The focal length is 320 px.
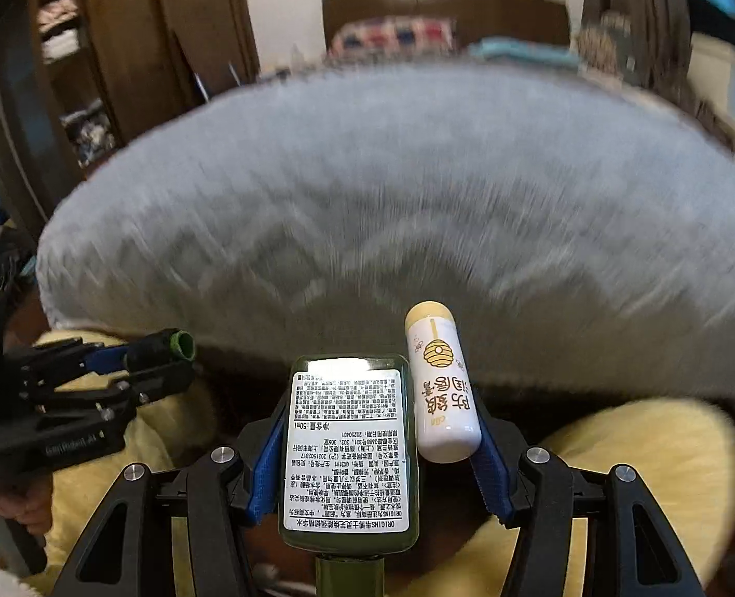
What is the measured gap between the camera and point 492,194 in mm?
176

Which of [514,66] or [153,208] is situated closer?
[153,208]

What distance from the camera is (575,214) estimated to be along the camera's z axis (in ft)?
0.528

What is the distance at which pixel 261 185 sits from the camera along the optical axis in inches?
8.75

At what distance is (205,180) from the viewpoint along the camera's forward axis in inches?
10.02

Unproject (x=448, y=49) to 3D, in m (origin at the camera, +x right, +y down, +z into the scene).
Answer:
(0.367, -1.188, 1.143)

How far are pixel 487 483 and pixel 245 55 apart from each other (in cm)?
247.5

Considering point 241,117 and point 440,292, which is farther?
point 241,117

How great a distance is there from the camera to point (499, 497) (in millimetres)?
63

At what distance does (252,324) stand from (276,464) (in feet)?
0.621

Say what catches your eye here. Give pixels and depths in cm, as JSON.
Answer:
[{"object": "dark green bottle", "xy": [349, 450], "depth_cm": 8.2}]

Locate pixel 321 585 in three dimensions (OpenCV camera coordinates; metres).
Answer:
(-0.014, 0.079, 0.061)

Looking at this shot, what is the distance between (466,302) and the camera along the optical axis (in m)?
0.186

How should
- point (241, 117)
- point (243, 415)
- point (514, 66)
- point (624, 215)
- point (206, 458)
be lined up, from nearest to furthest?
point (206, 458) → point (624, 215) → point (241, 117) → point (243, 415) → point (514, 66)

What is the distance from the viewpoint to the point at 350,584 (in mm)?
61

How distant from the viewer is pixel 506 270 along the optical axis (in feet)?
0.562

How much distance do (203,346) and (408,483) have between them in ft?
0.954

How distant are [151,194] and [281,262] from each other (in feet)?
0.651
